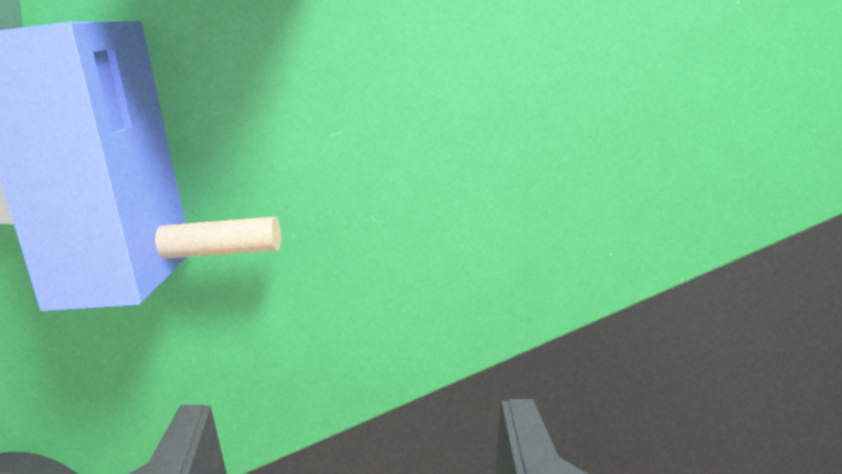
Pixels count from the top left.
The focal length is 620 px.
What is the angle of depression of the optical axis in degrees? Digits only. 70
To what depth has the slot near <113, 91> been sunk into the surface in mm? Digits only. 3
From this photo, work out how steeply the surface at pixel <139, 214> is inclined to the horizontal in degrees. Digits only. 90
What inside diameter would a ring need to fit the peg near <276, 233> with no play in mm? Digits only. 15
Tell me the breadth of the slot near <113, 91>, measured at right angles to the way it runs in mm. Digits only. 17
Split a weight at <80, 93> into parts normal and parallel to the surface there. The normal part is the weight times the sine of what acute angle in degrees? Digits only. 89
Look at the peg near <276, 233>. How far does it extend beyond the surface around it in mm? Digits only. 52
